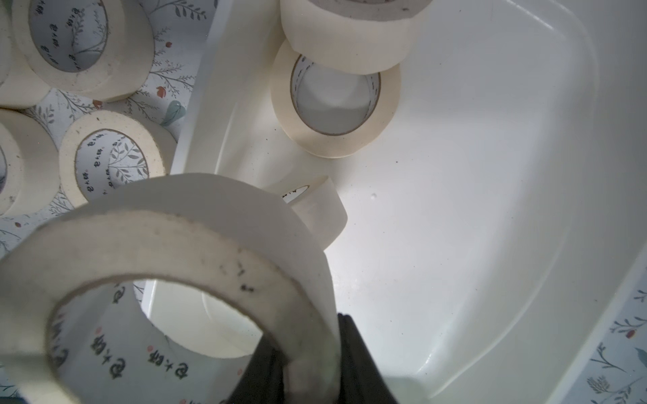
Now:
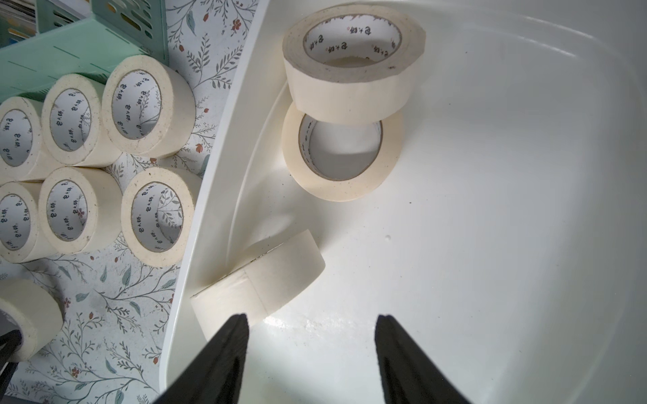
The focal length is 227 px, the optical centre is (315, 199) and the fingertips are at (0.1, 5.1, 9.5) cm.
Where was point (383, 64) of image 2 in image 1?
[396, 4]
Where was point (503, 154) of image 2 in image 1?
[483, 116]
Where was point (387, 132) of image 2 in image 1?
[384, 86]
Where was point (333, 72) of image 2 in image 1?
[344, 6]
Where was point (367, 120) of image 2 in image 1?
[371, 70]
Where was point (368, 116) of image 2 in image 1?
[374, 64]
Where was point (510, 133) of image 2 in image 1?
[490, 96]
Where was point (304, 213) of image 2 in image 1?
[291, 171]
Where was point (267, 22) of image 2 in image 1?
out of view
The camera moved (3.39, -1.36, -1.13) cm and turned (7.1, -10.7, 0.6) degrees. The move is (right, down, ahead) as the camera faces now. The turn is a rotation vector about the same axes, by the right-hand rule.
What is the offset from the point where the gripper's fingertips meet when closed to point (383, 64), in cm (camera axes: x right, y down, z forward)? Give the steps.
In image 1: (396, 4)
Lens distortion: small
Corrected for the turn = (396, 4) rotated by (-7.1, 10.7, -0.6) degrees = (435, 34)
Parallax in x = 435 - 383 = 52 px
Pixels from centre = 435 - 315 = 120 px
Depth = (focal length * move right - pixels from centre * move ahead) / parallax = (227 * 3.39 - 120 * (-1.13)) / 52 = (769.53 - (-135.6)) / 52 = 905.13 / 52 = 17.4 cm
Right of the camera: about 5.3 cm
Down from the camera: about -9.6 cm
From the fingertips = (right, down, depth) - fingertips = (5.3, -9.6, 17.4) - (0.1, 5.1, 9.5) = (5.2, -14.7, 7.9) cm
Between the fingers? no
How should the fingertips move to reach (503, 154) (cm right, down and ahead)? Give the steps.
In image 1: (483, 116)
Lens distortion: small
Corrected for the turn = (483, 116) rotated by (-7.1, 10.7, -0.6) degrees = (550, 133)
Parallax in x = 550 - 503 = 47 px
Pixels from centre = 550 - 315 = 235 px
Depth = (focal length * move right - pixels from centre * move ahead) / parallax = (227 * 3.39 - 235 * (-1.13)) / 47 = (769.53 - (-265.55)) / 47 = 1035.08 / 47 = 22.0 cm
Right of the camera: about 18.4 cm
Down from the camera: about -4.0 cm
From the fingertips = (right, down, depth) - fingertips = (18.4, -4.0, 22.0) - (0.1, 5.1, 9.5) = (18.3, -9.1, 12.5) cm
Between the fingers? no
